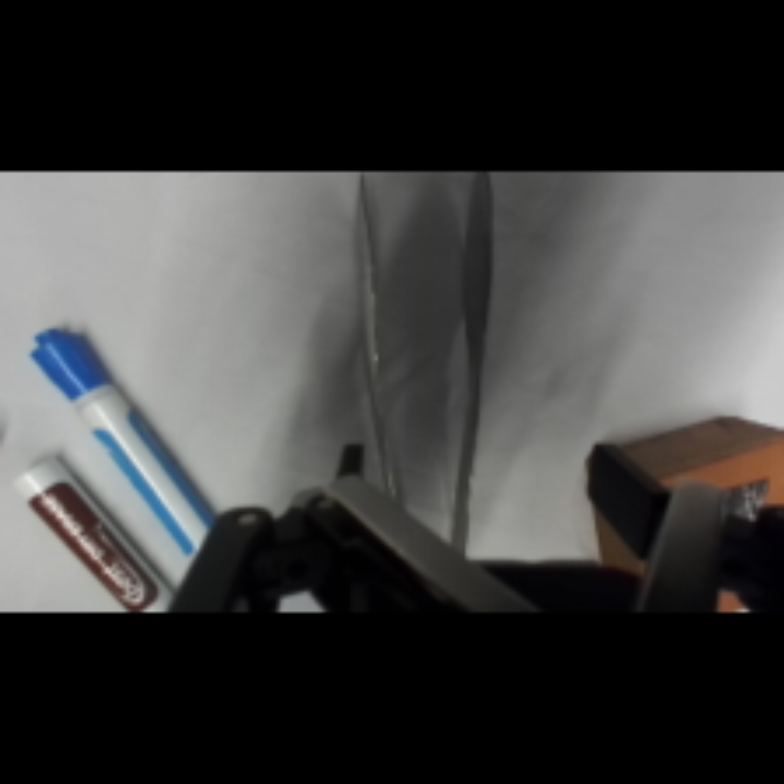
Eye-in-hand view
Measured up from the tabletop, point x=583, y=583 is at 0.139 metres.
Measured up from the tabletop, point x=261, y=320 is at 0.000 metres.
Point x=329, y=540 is 0.116 metres above the tabletop.
